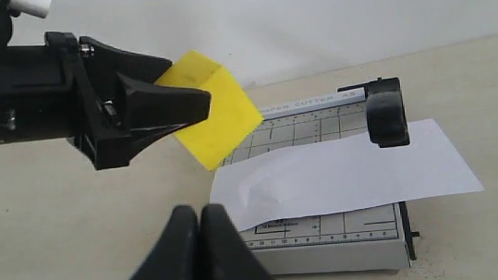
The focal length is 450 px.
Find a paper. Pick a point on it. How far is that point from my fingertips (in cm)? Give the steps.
Where the fingertips would meet: at (198, 236), depth ≈ 12.0 cm
Paper: at (338, 176), depth ≈ 42.7 cm
Forward = object depth − fingertip depth = 42.7 − 12.0 = 30.7 cm
Right of the fingertips ≈ 12.9 cm
Down from the fingertips ≈ 2.4 cm
Distance = √(forward² + right² + down²) = √(30.7² + 12.9² + 2.4²) = 33.4 cm
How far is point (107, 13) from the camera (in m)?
0.716
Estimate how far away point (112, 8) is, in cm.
71.0
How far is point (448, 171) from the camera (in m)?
0.387
